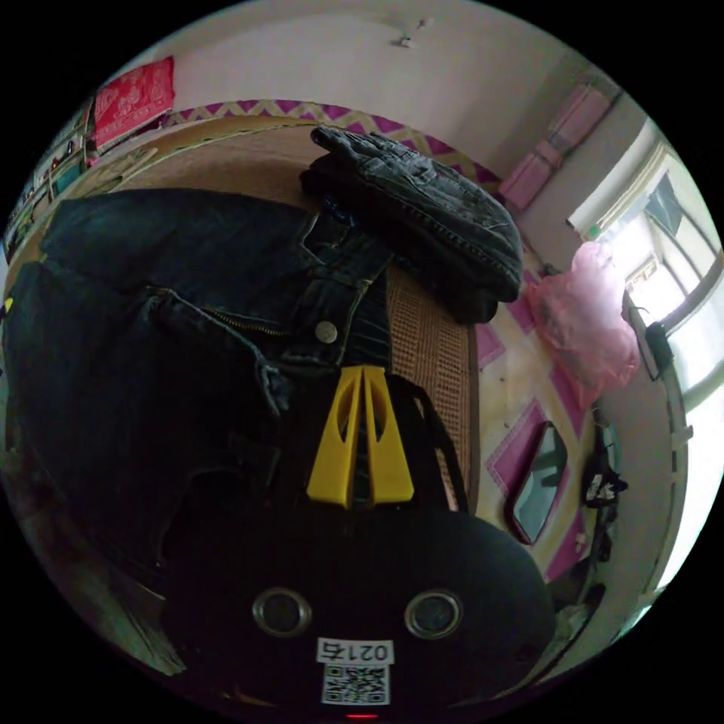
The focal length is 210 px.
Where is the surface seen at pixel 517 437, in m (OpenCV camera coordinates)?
(0.265, 0.119, 0.300)

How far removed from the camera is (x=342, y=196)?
0.995 feet

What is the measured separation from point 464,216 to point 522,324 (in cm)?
31.1

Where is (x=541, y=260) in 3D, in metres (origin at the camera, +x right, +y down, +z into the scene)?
(1.006, -0.605, 0.860)

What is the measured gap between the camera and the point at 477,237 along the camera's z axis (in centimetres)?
27.6

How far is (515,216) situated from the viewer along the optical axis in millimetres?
1126

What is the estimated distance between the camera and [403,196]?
27.0 cm

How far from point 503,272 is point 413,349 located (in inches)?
7.57

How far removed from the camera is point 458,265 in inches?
11.50

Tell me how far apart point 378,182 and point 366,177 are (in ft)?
0.07

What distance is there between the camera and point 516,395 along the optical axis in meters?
0.34

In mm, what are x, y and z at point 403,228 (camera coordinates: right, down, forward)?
(63, -222, 296)

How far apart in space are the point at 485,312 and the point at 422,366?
0.17 meters

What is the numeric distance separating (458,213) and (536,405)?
40.3 centimetres

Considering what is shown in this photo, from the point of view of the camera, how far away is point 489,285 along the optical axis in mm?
288

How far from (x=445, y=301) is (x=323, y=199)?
0.30 meters

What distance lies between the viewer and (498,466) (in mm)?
264

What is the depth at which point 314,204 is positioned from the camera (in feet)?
1.17
